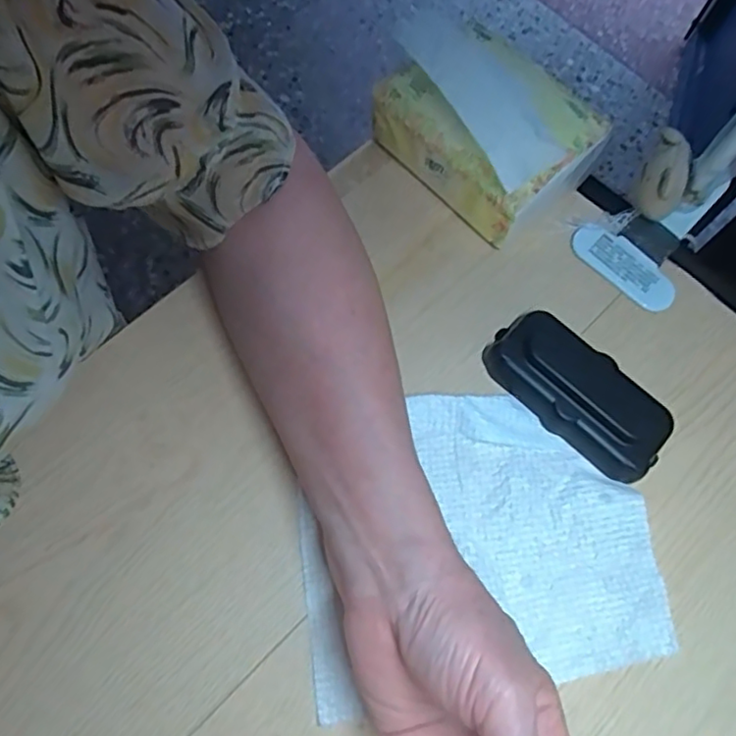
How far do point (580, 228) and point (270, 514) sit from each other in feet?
0.87

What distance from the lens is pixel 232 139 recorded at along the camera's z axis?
0.29 metres

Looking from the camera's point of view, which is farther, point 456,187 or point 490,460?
point 456,187

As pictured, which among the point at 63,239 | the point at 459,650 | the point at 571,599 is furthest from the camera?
the point at 571,599

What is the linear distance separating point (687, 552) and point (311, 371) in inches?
9.21

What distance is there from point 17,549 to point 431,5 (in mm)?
1493

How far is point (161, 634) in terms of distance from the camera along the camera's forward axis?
310 mm

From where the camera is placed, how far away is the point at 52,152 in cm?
24.0

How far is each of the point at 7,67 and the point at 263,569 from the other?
0.25m

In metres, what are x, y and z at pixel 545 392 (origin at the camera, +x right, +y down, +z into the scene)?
(0.100, 0.014, 0.345)

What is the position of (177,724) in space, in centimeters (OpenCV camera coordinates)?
(-9.2, 17.2, 29.6)

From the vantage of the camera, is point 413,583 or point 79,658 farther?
point 79,658

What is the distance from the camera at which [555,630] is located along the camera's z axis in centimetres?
32.0

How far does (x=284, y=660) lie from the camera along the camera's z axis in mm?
310

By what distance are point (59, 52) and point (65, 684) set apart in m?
0.28

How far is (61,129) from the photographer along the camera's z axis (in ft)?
0.79

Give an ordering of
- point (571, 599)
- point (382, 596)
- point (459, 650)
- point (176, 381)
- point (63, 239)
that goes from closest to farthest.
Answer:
1. point (459, 650)
2. point (382, 596)
3. point (63, 239)
4. point (571, 599)
5. point (176, 381)

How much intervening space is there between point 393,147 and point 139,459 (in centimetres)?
25.2

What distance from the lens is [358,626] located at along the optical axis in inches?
10.55

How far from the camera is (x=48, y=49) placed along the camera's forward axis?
22.3 cm

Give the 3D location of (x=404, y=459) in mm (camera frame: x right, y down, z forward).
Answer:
(17, 43, 290)

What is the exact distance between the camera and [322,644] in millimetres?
313
